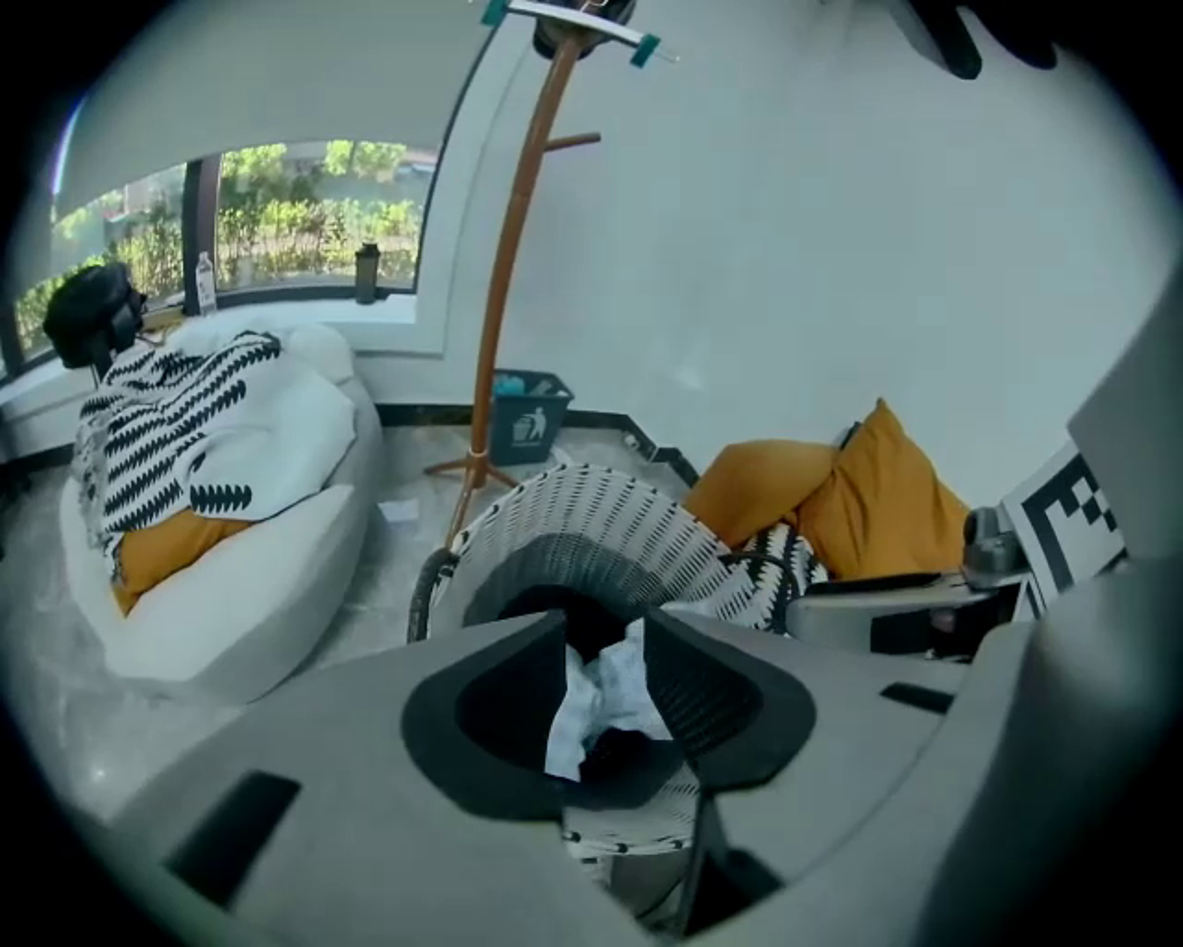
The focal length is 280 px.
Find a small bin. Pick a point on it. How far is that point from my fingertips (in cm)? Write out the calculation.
Where the fingertips would meet: at (615, 602), depth ≈ 11.0 cm
Small bin: at (531, 405), depth ≈ 80.7 cm
Forward = object depth - fingertip depth = 80.7 - 11.0 = 69.7 cm
Right of the fingertips ≈ -20.1 cm
Down from the fingertips ≈ -25.6 cm
Straight-line distance = √(forward² + right² + down²) = √(69.7² + (-20.1)² + (-25.6)²) = 76.9 cm
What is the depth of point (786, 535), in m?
0.479
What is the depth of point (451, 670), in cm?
6.1
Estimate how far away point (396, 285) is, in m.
0.767
